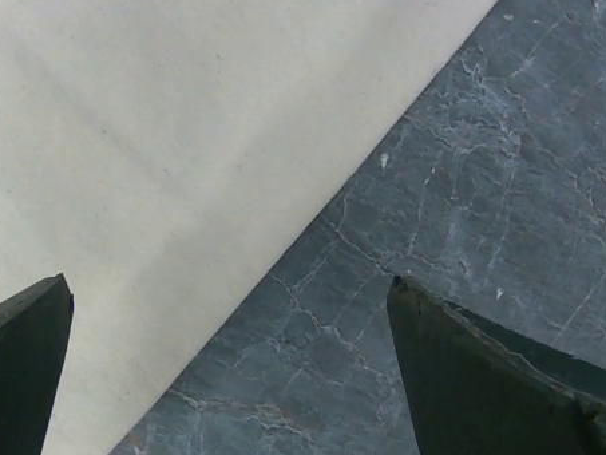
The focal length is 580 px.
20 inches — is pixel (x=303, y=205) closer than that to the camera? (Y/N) Y.
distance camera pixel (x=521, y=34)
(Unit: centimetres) Approximately 23.8 centimetres.
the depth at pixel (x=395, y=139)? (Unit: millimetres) Approximately 229 millimetres.
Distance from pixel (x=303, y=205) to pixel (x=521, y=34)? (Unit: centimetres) Approximately 11.1 centimetres.
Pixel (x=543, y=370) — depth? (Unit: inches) Approximately 3.6 inches.
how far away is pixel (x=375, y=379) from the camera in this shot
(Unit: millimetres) Approximately 235 millimetres.
